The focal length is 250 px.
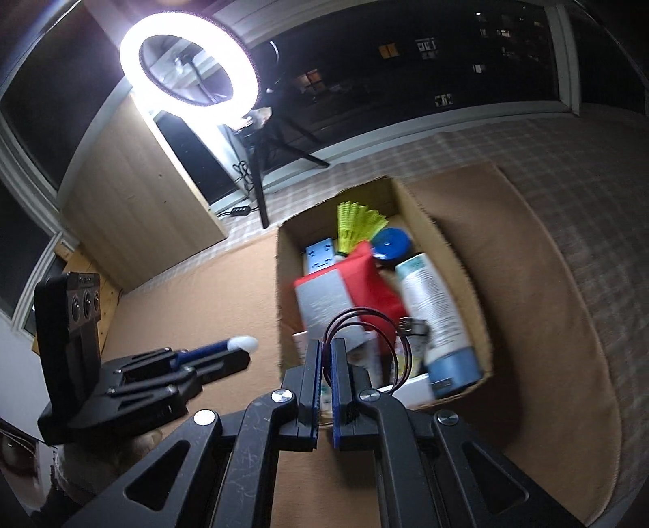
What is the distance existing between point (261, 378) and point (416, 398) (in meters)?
0.199

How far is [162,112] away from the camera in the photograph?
0.369 m

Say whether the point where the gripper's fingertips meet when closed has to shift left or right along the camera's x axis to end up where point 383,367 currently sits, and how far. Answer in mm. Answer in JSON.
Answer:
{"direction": "right", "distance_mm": 48}

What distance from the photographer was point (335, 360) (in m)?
0.104

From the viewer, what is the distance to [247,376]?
0.976 feet

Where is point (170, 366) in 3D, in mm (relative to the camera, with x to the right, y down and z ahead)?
(-124, 68, 166)

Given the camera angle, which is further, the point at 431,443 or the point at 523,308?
the point at 523,308

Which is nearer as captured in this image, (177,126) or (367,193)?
(367,193)

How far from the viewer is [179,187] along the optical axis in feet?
1.402

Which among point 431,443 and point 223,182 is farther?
point 223,182

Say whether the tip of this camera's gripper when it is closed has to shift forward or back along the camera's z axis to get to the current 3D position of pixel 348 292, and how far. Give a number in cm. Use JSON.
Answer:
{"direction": "forward", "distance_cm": 10.2}

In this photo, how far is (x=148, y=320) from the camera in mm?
505

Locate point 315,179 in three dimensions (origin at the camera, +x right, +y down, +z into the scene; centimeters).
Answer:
(-2.1, -21.4, 49.2)

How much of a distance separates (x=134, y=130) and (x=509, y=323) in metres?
0.680

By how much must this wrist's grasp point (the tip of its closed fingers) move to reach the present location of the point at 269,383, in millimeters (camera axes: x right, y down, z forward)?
(-68, 84, 149)

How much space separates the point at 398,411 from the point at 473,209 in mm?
306

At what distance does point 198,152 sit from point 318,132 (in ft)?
0.944

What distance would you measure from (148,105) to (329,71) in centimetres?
36.9

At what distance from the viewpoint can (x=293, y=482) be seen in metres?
0.199

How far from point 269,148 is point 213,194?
20.8 cm

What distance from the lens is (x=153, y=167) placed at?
391 millimetres

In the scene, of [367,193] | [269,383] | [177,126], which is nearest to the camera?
[269,383]

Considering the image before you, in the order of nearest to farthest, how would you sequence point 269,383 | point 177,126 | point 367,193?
point 269,383 < point 367,193 < point 177,126

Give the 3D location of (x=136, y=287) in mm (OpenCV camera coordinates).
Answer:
(-635, 17, 670)

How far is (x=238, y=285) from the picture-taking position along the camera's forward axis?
403mm

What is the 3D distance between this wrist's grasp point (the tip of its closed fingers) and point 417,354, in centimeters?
10.1

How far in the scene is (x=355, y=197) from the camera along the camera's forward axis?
0.309m
